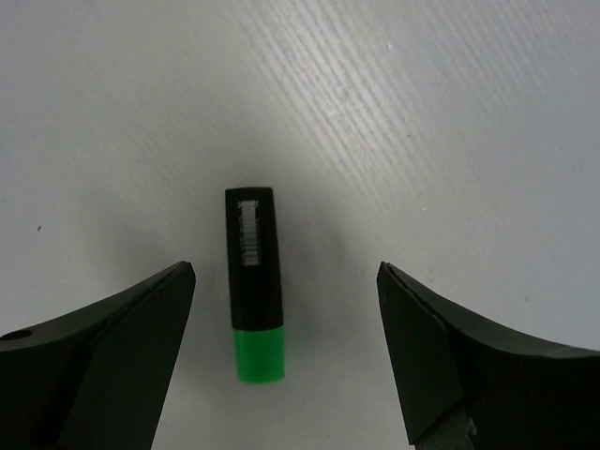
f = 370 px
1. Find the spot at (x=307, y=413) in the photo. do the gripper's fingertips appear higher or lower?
higher
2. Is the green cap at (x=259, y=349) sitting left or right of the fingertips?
left
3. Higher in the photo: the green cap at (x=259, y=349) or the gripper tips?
the gripper tips
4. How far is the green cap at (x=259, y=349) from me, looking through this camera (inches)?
7.4in
